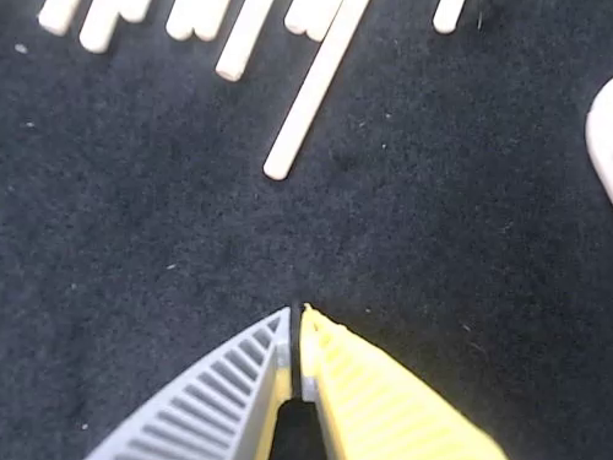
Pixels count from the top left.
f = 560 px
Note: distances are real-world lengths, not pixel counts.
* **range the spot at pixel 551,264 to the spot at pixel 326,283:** 2.6 inches
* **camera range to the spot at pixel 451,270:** 6.1 inches
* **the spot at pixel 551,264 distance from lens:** 6.3 inches
